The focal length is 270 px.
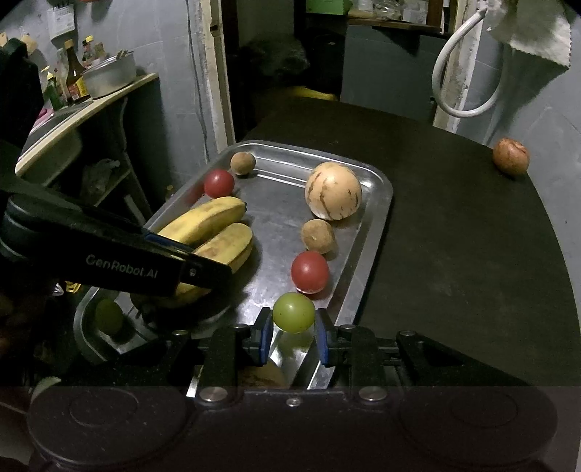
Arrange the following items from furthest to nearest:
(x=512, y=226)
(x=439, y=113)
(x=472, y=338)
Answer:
(x=439, y=113), (x=512, y=226), (x=472, y=338)

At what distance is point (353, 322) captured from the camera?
0.20 meters

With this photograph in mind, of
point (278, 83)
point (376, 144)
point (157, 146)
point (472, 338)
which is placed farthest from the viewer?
point (278, 83)

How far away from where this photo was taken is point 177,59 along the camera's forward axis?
2.279 feet

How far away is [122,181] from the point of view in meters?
1.05

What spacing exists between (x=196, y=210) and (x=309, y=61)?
5.311 ft

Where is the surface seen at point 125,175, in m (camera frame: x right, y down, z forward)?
(-0.735, -0.323, 0.985)

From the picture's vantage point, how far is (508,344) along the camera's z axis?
17.3 centimetres

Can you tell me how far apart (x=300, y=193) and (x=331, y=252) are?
0.276 ft

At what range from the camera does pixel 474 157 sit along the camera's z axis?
0.36 m

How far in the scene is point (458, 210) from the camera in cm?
27.6

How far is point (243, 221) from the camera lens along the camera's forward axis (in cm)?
26.2

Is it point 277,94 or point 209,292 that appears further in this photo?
point 277,94

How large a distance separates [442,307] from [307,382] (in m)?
0.13

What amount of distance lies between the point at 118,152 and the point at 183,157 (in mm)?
303

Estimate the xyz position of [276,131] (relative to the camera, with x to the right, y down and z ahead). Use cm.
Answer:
(-2.6, -17.9, 38.1)

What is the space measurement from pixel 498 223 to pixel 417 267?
0.510 feet

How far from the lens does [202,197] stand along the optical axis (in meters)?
0.28

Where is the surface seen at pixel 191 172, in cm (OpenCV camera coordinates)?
(-44.8, -34.2, 110.1)

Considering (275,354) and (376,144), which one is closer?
(275,354)

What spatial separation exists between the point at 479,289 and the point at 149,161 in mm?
1309

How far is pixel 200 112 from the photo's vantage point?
856mm
